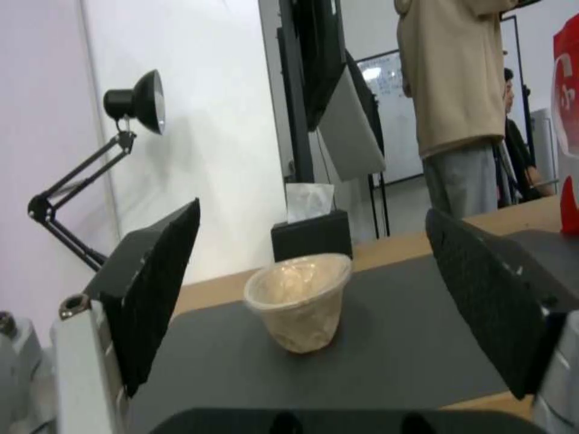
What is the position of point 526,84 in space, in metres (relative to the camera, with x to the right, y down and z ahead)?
(2.410, -1.012, 2.929)

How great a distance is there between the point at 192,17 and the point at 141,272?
3.140 feet

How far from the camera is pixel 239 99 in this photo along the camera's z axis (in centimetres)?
89.4

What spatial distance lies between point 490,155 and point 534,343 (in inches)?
55.08

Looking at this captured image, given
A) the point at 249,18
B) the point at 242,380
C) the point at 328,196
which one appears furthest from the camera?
the point at 249,18

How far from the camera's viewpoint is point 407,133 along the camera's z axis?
296.2 cm

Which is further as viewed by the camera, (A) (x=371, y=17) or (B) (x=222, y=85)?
(A) (x=371, y=17)

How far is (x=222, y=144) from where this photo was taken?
0.901m

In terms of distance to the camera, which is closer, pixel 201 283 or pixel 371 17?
pixel 201 283

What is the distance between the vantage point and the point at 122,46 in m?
0.890

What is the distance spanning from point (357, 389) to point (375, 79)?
301.4 cm

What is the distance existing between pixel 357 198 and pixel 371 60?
104.9 cm

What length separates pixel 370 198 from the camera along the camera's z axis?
302.3cm

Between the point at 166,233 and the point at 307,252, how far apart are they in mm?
647

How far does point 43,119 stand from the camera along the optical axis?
867 mm

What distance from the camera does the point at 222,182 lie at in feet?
2.969

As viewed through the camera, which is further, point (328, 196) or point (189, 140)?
point (189, 140)

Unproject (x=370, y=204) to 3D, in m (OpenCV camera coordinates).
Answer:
(0.853, -0.101, 3.034)

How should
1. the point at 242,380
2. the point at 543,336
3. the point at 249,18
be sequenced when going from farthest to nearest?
the point at 249,18, the point at 242,380, the point at 543,336

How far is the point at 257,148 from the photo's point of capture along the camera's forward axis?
89.9 cm

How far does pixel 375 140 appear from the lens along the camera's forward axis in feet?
6.012

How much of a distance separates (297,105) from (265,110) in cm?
16.6

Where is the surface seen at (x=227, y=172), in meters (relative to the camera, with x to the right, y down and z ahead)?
(-0.186, -0.105, 0.903)
